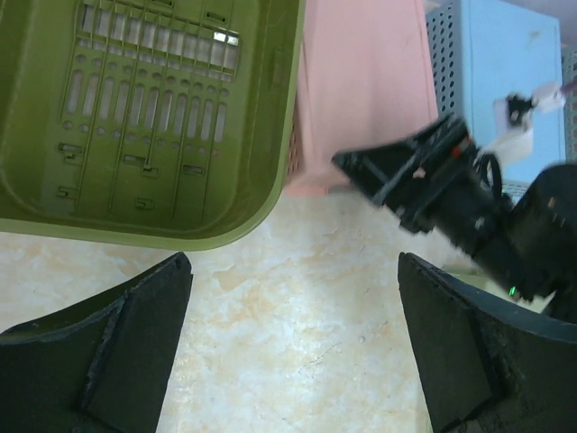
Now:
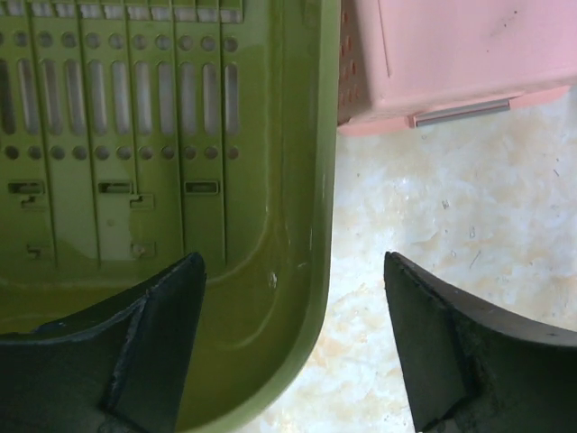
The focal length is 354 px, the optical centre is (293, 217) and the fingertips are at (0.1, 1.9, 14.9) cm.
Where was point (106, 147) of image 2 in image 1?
[135, 134]
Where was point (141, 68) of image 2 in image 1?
[168, 94]
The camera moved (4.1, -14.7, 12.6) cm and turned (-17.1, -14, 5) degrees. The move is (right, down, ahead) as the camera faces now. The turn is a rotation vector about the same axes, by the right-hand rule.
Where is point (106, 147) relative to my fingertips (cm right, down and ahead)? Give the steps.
Same point in image 1: (135, 134)
Lens distortion: small
Without the rotation = (135, 134) rotated by (17.1, 14, -5) degrees = (208, 34)
Parallax in y = 34 - 147 = -113 px
Pixels from centre = 34 - 217 = -183 px
Depth = (focal length * move down - pixels from centre * move ahead) / parallax = (354 * (-14.7) - (-183) * 12.6) / (-113) = (-5203.8 - (-2305.8)) / (-113) = -2898 / (-113) = 25.6 cm
Right of the camera = (x - centre x) * depth / focal length = (106 - 293) * 25.6 / 354 = -13.5 cm
Down from the camera = (y - centre y) * depth / focal length = (147 - 217) * 25.6 / 354 = -5.1 cm
Offset = (right, down, depth) - fingertips = (-13.5, -5.1, 25.6) - (0.1, 1.9, 14.9) = (-13.6, -7.0, 10.7) cm
If I closed now, would that point be between the fingertips? no
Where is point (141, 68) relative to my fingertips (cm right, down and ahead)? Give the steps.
Same point in image 1: (168, 94)
Lens distortion: small
Without the rotation = (168, 94) rotated by (17.1, 14, -5) degrees = (232, -20)
Parallax in x = 232 - 141 = 91 px
Pixels from centre = 232 - 293 = -61 px
Depth = (focal length * move right - pixels from centre * move ahead) / parallax = (354 * 4.1 - (-61) * 12.6) / 91 = (1451.4 - (-768.6)) / 91 = 2220 / 91 = 24.4 cm
Right of the camera: about -10.6 cm
Down from the camera: about -10.4 cm
Offset = (right, down, depth) - fingertips = (-10.6, -10.4, 24.4) - (0.1, 1.9, 14.9) = (-10.7, -12.3, 9.5) cm
If I closed now, would that point be between the fingertips? no
